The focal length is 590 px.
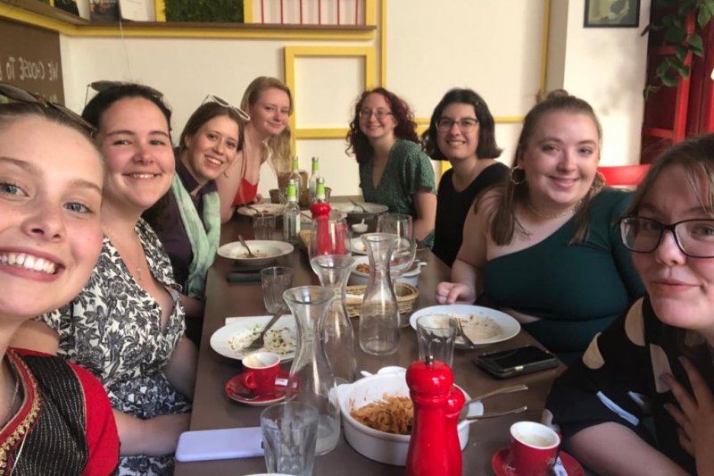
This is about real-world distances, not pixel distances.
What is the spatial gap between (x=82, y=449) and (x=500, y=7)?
4.11 meters

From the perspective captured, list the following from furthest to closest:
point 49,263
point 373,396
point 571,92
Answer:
point 571,92, point 373,396, point 49,263

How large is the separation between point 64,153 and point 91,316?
1.64ft

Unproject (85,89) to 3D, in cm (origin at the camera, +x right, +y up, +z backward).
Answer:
(-185, 101, -402)

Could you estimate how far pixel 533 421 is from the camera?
107 cm

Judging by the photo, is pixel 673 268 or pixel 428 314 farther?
pixel 428 314

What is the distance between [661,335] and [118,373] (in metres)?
1.17

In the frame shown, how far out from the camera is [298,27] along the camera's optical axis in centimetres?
402

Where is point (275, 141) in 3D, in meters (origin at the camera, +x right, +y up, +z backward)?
(-0.50, 0.59, -3.64)

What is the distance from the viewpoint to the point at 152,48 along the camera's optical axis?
400 cm

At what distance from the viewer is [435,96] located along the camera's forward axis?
4.32 m

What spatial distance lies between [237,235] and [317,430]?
1.78m

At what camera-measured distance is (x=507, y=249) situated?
170cm

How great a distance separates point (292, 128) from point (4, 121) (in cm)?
341

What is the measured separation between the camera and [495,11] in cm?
424

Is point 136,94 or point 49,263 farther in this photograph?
point 136,94

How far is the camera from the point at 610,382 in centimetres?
105

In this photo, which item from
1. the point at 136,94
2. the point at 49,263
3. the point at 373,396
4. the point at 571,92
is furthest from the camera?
the point at 571,92

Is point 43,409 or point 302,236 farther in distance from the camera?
point 302,236

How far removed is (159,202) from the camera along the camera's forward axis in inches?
79.7

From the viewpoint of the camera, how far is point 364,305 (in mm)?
1316

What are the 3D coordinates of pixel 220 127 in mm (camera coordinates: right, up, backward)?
(-566, 458, -2441)

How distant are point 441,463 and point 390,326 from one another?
1.77 feet
